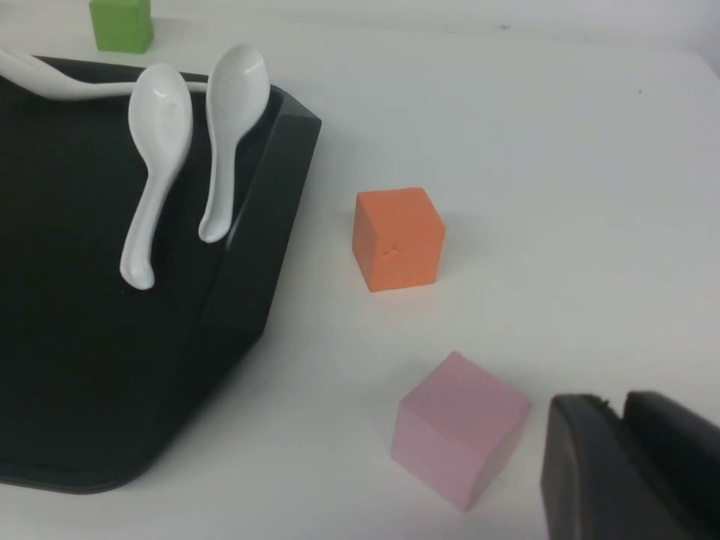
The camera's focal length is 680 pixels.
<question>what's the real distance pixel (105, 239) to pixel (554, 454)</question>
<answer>Best guess: 299mm.</answer>
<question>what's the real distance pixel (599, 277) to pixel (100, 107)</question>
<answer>Best guess: 330mm.</answer>
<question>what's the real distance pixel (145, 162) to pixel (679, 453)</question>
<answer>Best guess: 347mm.</answer>
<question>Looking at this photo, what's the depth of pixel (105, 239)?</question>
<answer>Somewhere near 350mm.</answer>
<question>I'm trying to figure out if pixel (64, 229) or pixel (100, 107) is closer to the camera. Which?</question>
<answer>Pixel (64, 229), I think.</answer>
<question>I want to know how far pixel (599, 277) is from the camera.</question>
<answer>It's about 368mm away.</answer>
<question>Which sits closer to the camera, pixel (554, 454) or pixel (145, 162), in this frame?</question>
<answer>I'd say pixel (554, 454).</answer>
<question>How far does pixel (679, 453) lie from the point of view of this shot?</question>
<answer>Pixel (679, 453) sits about 92mm away.</answer>
